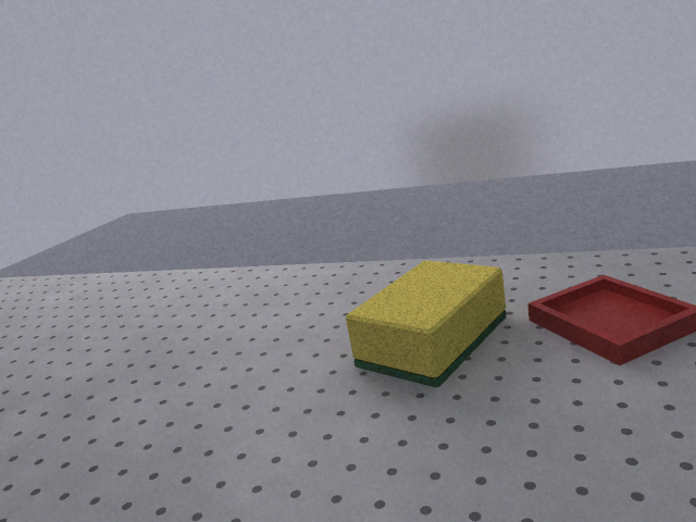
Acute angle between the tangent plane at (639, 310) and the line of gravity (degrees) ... 90
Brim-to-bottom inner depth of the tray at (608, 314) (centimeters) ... 0.8
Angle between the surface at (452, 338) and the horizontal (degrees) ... 90
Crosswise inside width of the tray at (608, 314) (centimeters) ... 6.0
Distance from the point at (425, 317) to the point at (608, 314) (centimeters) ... 13.4
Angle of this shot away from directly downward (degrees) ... 71
